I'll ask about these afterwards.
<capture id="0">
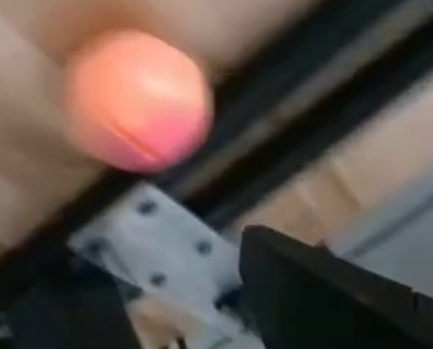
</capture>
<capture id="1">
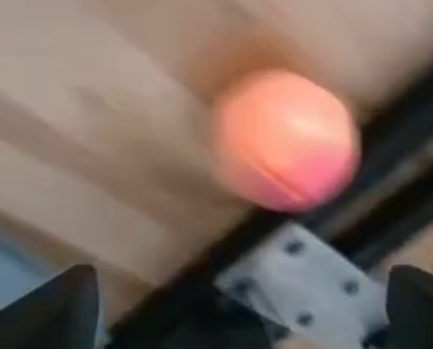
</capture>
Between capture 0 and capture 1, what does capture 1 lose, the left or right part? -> Right
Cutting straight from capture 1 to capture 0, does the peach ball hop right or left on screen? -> Left
